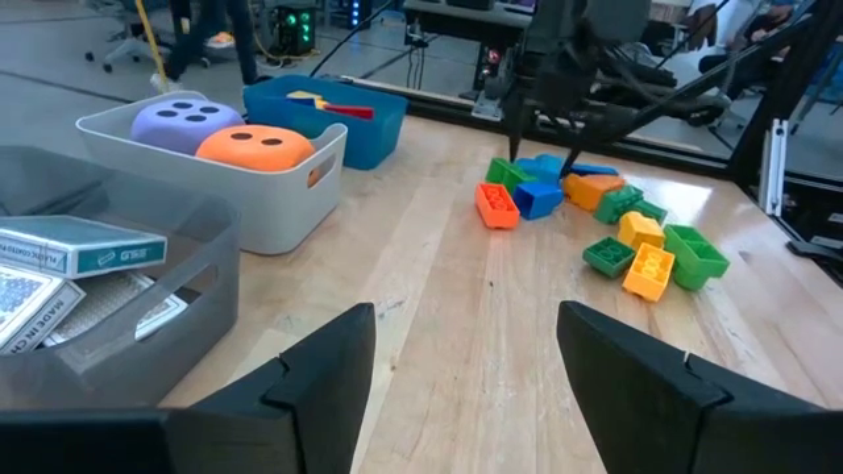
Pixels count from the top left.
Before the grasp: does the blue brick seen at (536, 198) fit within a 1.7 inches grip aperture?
no

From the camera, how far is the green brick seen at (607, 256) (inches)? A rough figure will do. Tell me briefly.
It's 16 inches away.

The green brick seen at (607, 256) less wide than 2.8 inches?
yes

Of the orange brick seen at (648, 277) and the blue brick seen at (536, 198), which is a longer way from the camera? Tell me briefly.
The blue brick lies farther out.

